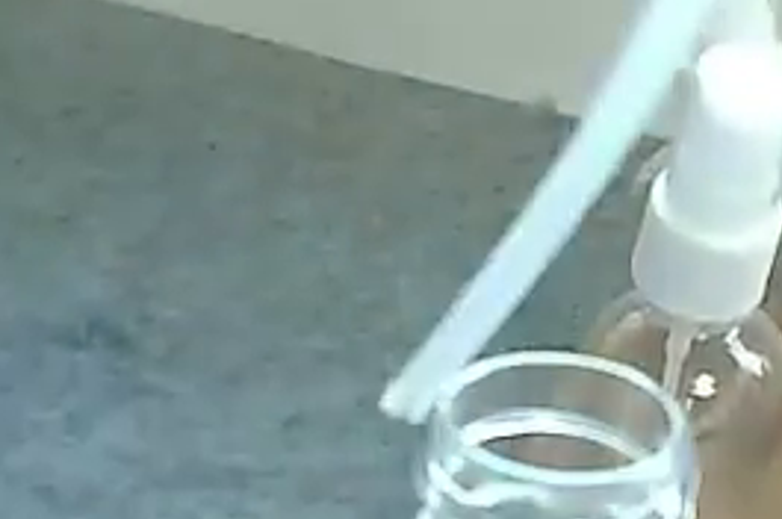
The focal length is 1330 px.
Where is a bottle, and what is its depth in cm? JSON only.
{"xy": [694, 328], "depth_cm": 22.1}
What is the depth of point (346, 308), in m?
0.404
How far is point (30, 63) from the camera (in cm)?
53.2
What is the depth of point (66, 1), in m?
0.584
